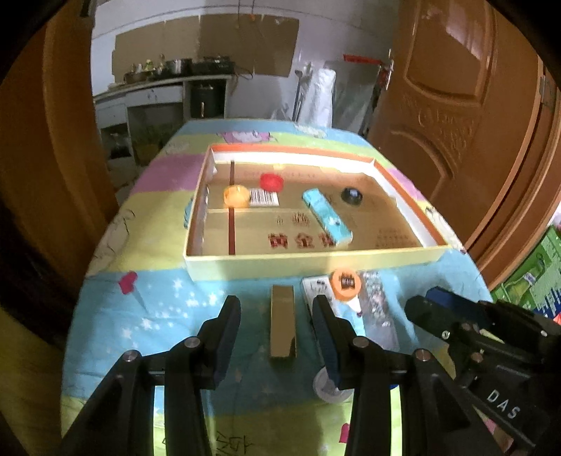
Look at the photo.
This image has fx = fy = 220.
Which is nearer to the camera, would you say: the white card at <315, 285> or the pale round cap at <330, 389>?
The pale round cap
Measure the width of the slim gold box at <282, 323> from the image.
Approximately 1.8 cm
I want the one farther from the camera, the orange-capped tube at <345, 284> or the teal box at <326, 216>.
The teal box
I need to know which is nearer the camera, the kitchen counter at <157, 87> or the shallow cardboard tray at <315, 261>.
The shallow cardboard tray
